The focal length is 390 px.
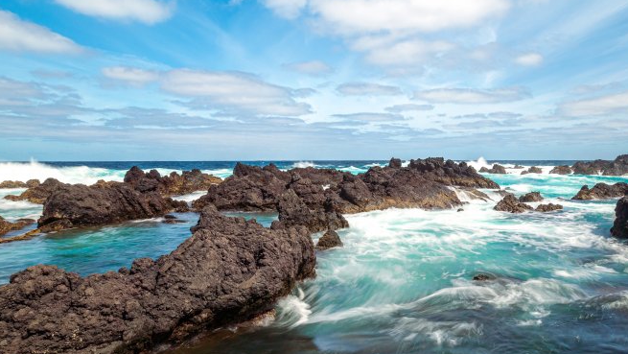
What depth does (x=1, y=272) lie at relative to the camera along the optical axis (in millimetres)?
12429

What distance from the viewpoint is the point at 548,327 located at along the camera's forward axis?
6863 mm

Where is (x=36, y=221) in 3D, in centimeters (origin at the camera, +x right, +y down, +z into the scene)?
(-1419, 242, 2218)

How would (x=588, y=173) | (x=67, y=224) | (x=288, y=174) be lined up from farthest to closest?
(x=588, y=173), (x=288, y=174), (x=67, y=224)

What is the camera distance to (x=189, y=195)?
35082 millimetres

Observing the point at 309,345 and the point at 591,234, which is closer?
the point at 309,345

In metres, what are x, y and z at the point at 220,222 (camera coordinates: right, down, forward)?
(-2.72, 1.42, 12.17)

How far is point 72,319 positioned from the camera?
20.8ft

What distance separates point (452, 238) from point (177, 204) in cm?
1820

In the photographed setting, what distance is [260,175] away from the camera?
3573cm

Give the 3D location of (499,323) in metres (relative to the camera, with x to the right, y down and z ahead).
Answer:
(3.76, 2.98, 7.23)

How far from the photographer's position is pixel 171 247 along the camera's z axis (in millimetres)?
15351

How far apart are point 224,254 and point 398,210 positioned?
57.4 ft

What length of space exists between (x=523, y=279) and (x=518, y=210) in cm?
1482

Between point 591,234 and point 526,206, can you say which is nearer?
point 591,234

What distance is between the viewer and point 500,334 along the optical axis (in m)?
6.75

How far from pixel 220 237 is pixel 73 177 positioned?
176 feet

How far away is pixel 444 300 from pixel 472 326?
1.65 meters

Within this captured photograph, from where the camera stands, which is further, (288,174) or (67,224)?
(288,174)

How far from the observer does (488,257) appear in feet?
41.7

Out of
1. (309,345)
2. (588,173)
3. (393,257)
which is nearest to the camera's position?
(309,345)

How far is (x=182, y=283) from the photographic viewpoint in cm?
753

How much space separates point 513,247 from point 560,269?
329 cm
